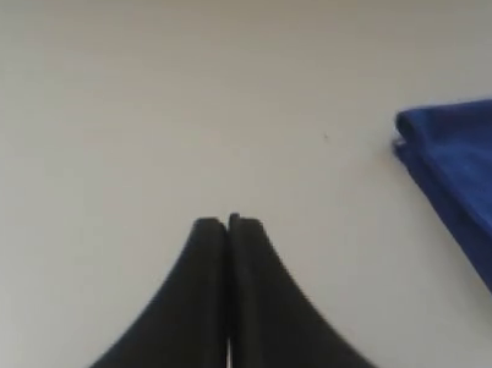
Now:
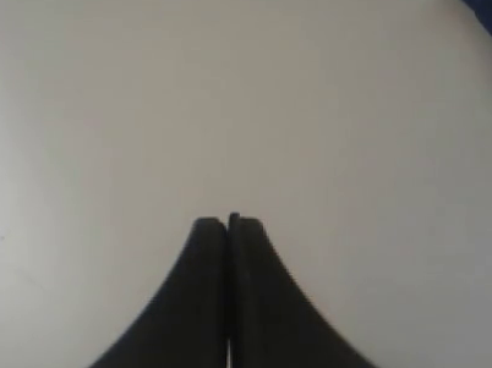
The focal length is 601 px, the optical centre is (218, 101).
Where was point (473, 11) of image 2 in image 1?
[405, 167]
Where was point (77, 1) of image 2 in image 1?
[27, 142]
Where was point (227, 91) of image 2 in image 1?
[171, 241]
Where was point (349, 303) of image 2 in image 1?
out of view
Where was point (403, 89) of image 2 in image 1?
[341, 245]
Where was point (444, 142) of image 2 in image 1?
[381, 302]
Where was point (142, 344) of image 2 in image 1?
on the gripper
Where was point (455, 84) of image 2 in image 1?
[391, 241]
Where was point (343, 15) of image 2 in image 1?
[285, 165]
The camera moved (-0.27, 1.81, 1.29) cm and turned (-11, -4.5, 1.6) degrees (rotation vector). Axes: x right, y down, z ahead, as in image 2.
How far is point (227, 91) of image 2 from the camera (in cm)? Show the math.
Match in image 1: (171, 241)
Lens distortion: small
Without the rotation = (171, 241) rotated by (11, 4.5, -1.6) degrees = (221, 123)
Disparity in y = 123 - 91 = 32 px
Pixels from centre = 123 - 101 = 22 px
Depth = (focal length × move down - pixels from centre × move ahead) / disparity = (601 × 1.81 - 22 × 1.29) / 32 = (1087.81 - 28.38) / 32 = 1059.43 / 32 = 33.1 cm
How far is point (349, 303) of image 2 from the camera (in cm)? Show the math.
Match in image 1: out of view, so can't triangulate
Depth by eye ≈ 22.5 cm
